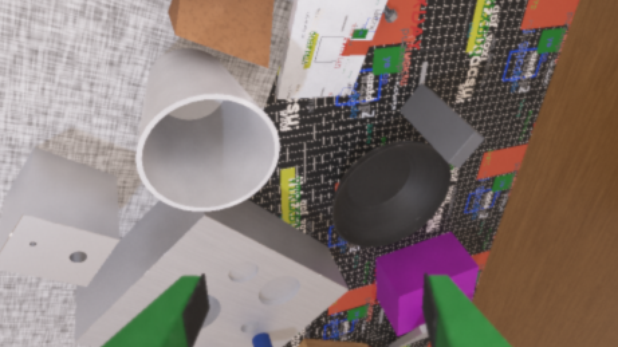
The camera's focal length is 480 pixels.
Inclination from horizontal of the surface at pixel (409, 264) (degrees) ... 90 deg
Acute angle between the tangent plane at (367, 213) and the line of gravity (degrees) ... 51 deg
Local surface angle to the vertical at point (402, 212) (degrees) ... 45 deg
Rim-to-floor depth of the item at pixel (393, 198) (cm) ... 3cm
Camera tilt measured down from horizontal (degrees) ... 49 deg
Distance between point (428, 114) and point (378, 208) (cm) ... 13cm
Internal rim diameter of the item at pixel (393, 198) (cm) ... 13cm
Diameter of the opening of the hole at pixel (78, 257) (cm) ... 1cm
